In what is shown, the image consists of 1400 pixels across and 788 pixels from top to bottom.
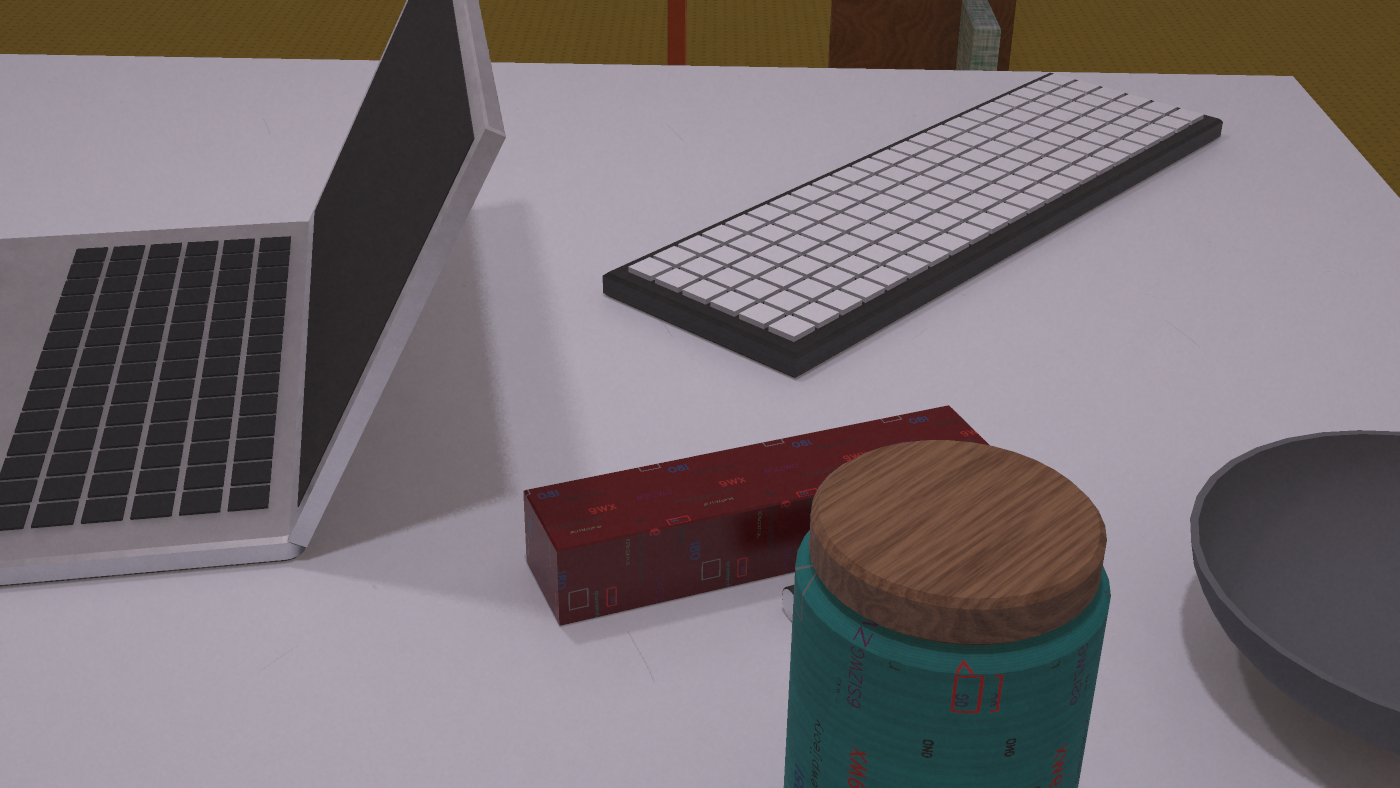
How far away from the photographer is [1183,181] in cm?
101.6

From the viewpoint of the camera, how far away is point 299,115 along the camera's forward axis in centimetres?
109.2

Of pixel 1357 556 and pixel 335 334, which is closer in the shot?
pixel 1357 556

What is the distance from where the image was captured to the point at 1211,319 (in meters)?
0.859

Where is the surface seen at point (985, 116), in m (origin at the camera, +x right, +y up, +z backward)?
(0.182, 0.177, -1.060)

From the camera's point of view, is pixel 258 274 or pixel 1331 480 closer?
pixel 1331 480

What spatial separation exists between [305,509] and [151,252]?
0.290m

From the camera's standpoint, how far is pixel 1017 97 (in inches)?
42.95

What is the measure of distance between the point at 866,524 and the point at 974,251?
0.471 m

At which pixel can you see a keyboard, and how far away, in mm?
(906, 221), 918 mm

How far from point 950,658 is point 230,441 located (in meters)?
0.401

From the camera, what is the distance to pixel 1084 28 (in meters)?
3.785

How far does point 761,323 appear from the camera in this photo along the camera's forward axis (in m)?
0.813

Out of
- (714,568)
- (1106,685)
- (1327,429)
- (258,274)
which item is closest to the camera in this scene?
(1106,685)

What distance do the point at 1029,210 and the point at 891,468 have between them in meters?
0.498

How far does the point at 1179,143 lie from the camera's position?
1.036 metres

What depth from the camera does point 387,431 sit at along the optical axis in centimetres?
75.3

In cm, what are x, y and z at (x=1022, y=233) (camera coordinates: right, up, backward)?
(17.8, 8.9, -91.9)

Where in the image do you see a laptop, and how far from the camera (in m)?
[234, 339], 0.799 m
